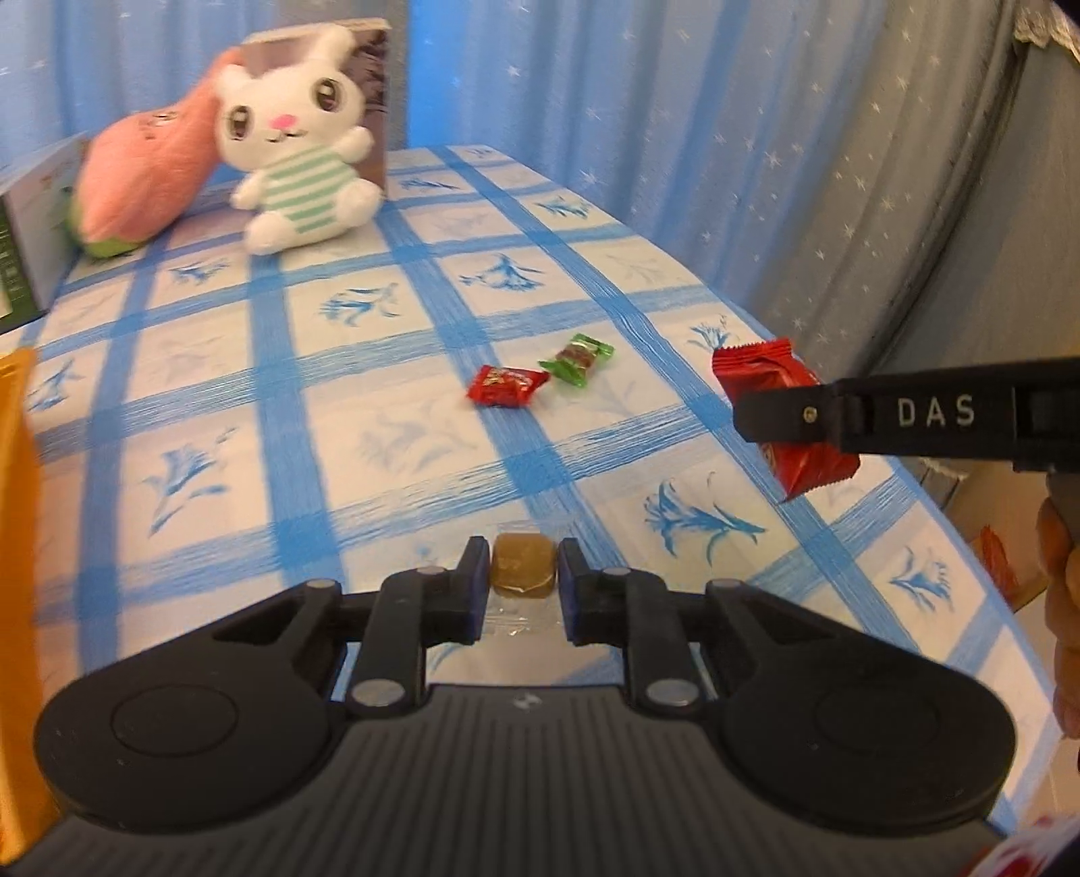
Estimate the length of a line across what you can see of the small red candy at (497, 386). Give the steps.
True size ≈ 3.8 cm
Edge pixels: (469, 384), (538, 389)
Size in pixels = √((538 − 469)² + (389 − 384)²) = 69 px
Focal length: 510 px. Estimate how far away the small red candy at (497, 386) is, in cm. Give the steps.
Depth = focal length × true size ÷ size in pixels = 510 × 3.8 ÷ 69 = 28.1 cm
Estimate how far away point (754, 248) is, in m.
0.877
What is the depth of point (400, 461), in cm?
24.2
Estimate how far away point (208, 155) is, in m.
0.357
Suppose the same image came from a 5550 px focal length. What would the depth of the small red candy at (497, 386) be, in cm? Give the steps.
Depth = focal length × true size ÷ size in pixels = 5550 × 3.8 ÷ 69 = 305.7 cm
